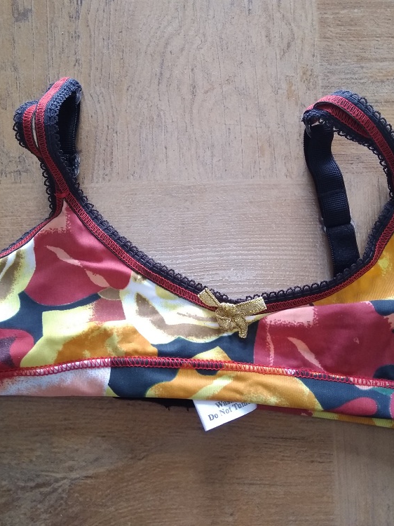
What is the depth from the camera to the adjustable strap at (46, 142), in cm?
33.2
